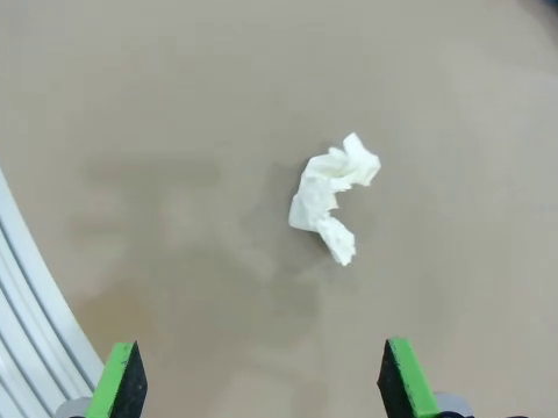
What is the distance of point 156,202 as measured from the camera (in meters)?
0.248

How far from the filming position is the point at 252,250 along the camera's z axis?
0.261 meters

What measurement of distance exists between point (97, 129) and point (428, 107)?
229 mm

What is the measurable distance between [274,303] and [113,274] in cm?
10.3

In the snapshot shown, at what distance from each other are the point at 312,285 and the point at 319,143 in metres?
0.092

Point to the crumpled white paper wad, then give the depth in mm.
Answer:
[331, 189], 233 mm

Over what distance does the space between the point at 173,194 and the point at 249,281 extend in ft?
0.233

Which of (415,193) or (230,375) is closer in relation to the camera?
(230,375)

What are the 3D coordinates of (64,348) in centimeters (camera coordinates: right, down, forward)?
(-20.5, 13.2, 35.2)

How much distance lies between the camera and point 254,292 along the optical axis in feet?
0.854

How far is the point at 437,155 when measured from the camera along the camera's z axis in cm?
29.3

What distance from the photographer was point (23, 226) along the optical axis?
1.144 ft

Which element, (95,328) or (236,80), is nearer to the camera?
(95,328)

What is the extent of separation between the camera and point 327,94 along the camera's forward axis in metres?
0.275

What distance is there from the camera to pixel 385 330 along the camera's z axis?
28.1 centimetres

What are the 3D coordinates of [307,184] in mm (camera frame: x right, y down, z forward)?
(17, -15, 258)

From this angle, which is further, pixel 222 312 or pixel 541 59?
pixel 541 59

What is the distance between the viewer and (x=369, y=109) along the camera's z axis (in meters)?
0.282
